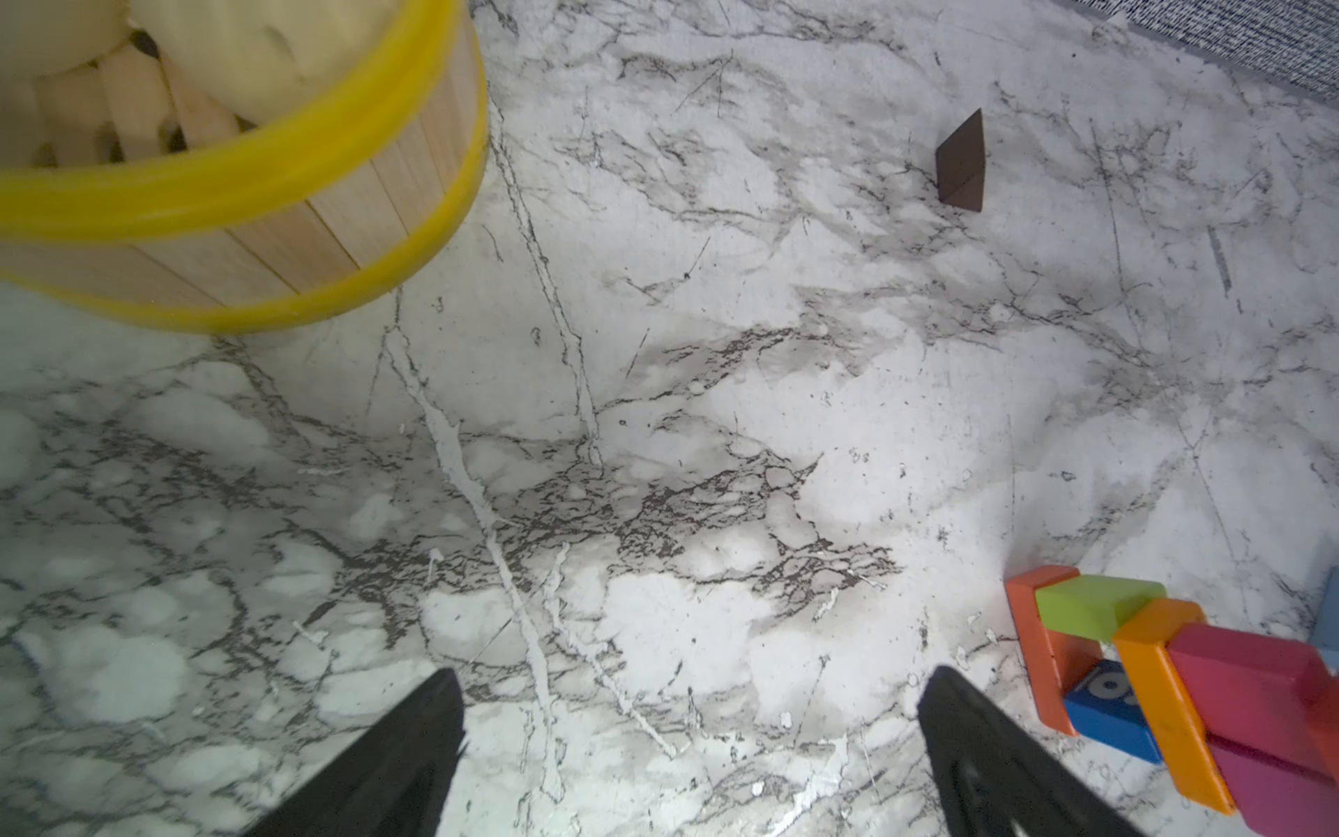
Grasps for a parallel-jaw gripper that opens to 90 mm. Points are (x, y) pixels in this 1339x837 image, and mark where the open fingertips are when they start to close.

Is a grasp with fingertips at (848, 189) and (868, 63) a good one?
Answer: No

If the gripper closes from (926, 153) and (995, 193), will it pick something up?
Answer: Yes

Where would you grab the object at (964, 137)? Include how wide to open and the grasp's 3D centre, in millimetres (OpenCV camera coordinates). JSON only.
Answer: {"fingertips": [[939, 231], [957, 110]], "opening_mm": 70, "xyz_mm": [132, -124, 238]}

